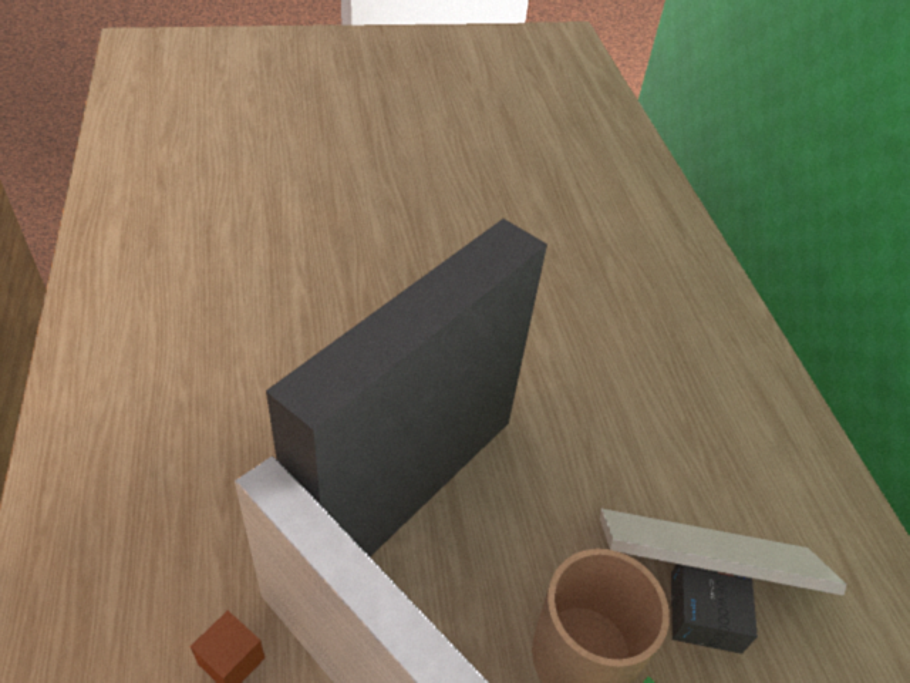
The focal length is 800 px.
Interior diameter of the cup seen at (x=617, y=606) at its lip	0.07 metres
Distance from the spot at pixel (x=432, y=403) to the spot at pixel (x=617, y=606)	0.19 metres
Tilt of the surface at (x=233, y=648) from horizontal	0 degrees
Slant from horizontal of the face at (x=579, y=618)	0 degrees
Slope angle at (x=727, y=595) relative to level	0 degrees
